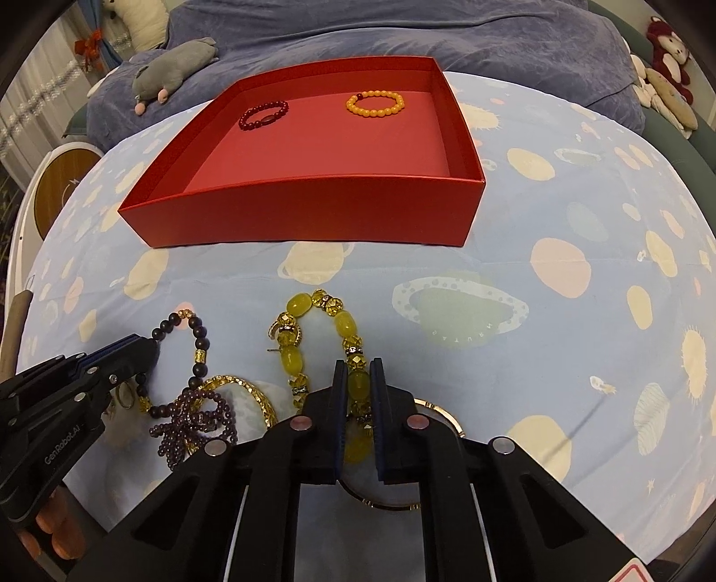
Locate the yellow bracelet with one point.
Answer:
(313, 331)

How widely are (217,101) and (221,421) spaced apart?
314mm

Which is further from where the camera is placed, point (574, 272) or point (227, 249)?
point (227, 249)

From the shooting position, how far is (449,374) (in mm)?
122

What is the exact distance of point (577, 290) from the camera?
13.1 cm

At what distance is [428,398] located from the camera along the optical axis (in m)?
0.12

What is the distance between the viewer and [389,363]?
12.8cm

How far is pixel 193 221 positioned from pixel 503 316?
19.1 centimetres

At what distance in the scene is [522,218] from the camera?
0.515ft

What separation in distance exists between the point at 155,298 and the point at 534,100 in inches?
19.00

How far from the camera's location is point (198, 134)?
208mm

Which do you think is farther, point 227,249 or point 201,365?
point 227,249

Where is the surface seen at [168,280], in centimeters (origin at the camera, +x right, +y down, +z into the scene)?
(-13.8, -1.5, 16.6)

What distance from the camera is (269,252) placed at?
163mm

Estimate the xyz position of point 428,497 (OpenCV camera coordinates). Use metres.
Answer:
(0.017, 0.047, 0.053)

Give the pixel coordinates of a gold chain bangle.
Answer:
(251,390)

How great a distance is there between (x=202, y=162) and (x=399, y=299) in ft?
0.81

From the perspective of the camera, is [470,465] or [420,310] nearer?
[470,465]

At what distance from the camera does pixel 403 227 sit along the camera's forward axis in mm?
141

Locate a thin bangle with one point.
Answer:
(443, 414)
